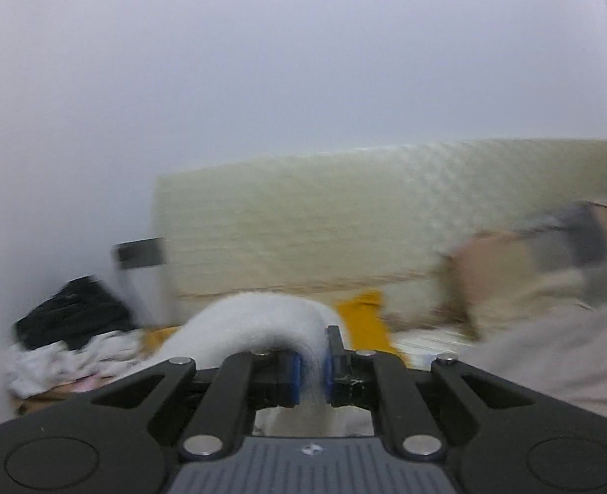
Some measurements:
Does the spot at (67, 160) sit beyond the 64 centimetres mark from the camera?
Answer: yes
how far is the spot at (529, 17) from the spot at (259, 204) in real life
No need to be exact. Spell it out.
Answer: one hundred nineteen centimetres
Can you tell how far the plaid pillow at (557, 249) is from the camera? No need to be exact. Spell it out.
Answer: eighty-six centimetres
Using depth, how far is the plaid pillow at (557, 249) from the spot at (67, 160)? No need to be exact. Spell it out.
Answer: one hundred fifty-four centimetres
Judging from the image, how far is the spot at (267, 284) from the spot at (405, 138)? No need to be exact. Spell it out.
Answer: fifty-eight centimetres
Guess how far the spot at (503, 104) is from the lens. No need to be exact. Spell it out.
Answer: one hundred one centimetres
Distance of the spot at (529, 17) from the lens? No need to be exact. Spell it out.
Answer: ninety-seven centimetres
